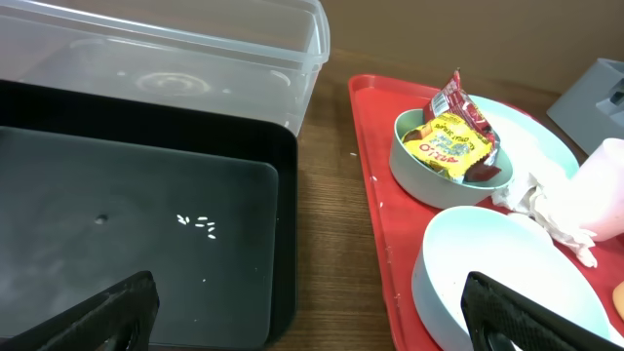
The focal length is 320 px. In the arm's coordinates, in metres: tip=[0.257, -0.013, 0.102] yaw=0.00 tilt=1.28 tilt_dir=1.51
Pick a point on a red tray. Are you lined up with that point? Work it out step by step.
Red tray: pixel (384, 97)
Spot straight below the gripper: below the image
Gap right in the image: about 0.125 m
Gap up in the image: about 0.357 m
Image right, in the arm's axes = (cos(yaw), sin(yaw)) = (cos(0.00), sin(0.00)) = (1.000, 0.000)
Image up, in the arm's axes = (-sin(yaw), cos(yaw)) = (0.000, 1.000)
Move = gap right * image right + gap up * image up = 0.125 * (1.000, 0.000) + 0.357 * (0.000, 1.000) = (0.125, 0.357) m
Goal = tip + move = (0.257, -0.013) + (0.125, 0.357) = (0.382, 0.344) m
Distance to move = sqrt(0.125^2 + 0.357^2) = 0.378 m
Lined up (within 0.02 m)? 0.378 >= 0.02, so no
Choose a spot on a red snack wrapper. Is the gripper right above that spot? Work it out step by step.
Red snack wrapper: pixel (451, 100)
Spot straight below the gripper: below the image
Gap right in the image: about 0.147 m
Gap up in the image: about 0.232 m
Image right, in the arm's axes = (cos(yaw), sin(yaw)) = (cos(0.00), sin(0.00)) = (1.000, 0.000)
Image up, in the arm's axes = (-sin(yaw), cos(yaw)) = (0.000, 1.000)
Move = gap right * image right + gap up * image up = 0.147 * (1.000, 0.000) + 0.232 * (0.000, 1.000) = (0.147, 0.232) m
Goal = tip + move = (0.257, -0.013) + (0.147, 0.232) = (0.404, 0.219) m
Distance to move = sqrt(0.147^2 + 0.232^2) = 0.275 m
Lined up (within 0.02 m)? 0.275 >= 0.02, so no
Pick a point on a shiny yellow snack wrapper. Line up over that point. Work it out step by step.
Shiny yellow snack wrapper: pixel (445, 142)
Spot straight below the gripper: below the image
Gap right in the image: about 0.132 m
Gap up in the image: about 0.181 m
Image right, in the arm's axes = (cos(yaw), sin(yaw)) = (cos(0.00), sin(0.00)) = (1.000, 0.000)
Image up, in the arm's axes = (-sin(yaw), cos(yaw)) = (0.000, 1.000)
Move = gap right * image right + gap up * image up = 0.132 * (1.000, 0.000) + 0.181 * (0.000, 1.000) = (0.132, 0.181) m
Goal = tip + move = (0.257, -0.013) + (0.132, 0.181) = (0.389, 0.168) m
Distance to move = sqrt(0.132^2 + 0.181^2) = 0.224 m
Lined up already (within 0.02 m)? 0.224 >= 0.02, so no
